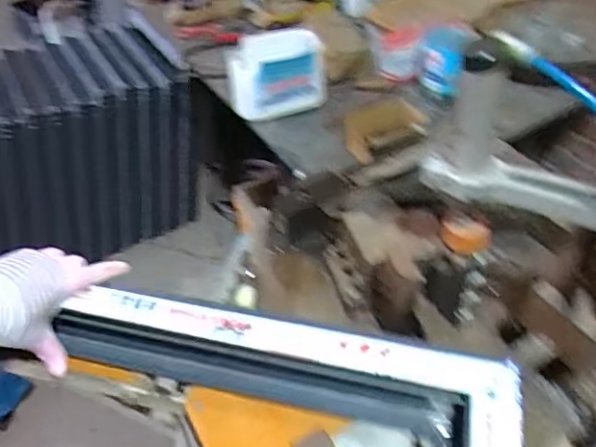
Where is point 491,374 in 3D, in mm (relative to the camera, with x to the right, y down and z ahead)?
(182, 142, 513)

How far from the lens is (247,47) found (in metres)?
1.181

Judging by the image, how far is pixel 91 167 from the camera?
1734mm

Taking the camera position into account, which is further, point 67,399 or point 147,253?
point 147,253

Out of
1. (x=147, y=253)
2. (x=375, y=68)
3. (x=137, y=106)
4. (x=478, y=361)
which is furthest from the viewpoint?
(x=147, y=253)

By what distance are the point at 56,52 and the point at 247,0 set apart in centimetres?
95.0

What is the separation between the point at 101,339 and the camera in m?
0.632

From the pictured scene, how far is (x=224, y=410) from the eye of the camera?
0.580 metres

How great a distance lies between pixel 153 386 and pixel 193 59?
1.108m

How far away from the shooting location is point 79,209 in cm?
181.1

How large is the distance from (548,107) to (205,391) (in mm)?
900

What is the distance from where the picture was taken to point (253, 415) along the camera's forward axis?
0.569m

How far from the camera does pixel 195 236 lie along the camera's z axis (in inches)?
80.83

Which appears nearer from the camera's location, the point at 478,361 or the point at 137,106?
the point at 478,361

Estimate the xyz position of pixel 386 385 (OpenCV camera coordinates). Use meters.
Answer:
(0.089, 0.163, 0.547)

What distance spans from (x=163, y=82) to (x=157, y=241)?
0.593m

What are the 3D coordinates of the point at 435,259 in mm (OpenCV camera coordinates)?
(143, 38, 566)

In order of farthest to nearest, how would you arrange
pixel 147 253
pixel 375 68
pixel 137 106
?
pixel 147 253
pixel 137 106
pixel 375 68

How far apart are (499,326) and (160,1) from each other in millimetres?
1586

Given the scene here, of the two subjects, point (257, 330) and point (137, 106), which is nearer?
point (257, 330)

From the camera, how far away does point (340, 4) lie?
1.647m

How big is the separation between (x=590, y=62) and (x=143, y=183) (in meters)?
1.431

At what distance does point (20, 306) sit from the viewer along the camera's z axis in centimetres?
55.0
